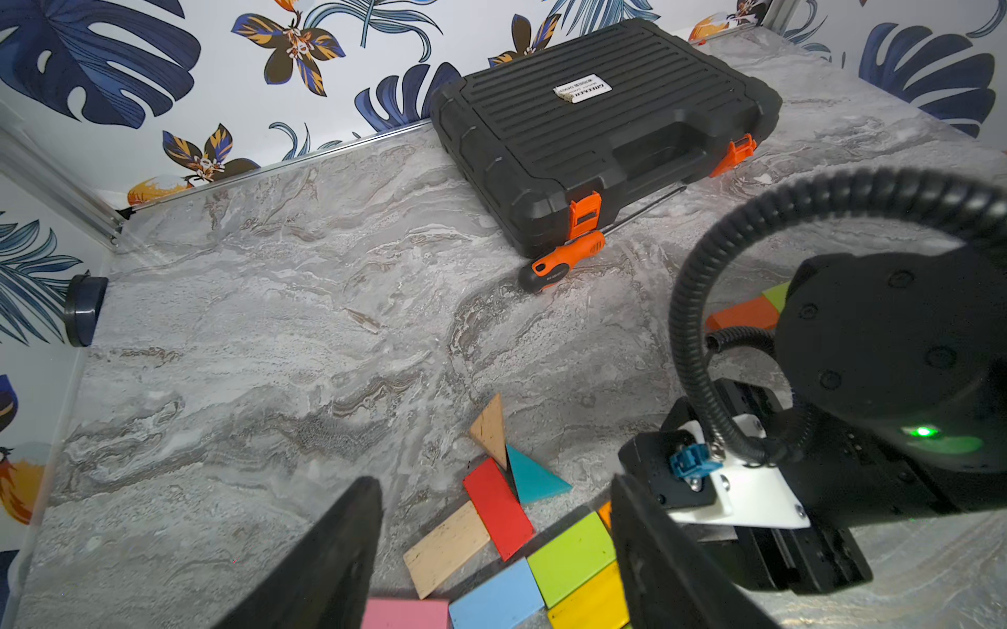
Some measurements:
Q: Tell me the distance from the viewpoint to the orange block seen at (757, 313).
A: Around 33.6 centimetres.
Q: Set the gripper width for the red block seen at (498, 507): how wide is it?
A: Around 3.0 centimetres across.
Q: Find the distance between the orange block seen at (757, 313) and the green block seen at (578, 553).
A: Roughly 26.1 centimetres in a straight line.
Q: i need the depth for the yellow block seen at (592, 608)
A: About 23.7 centimetres.
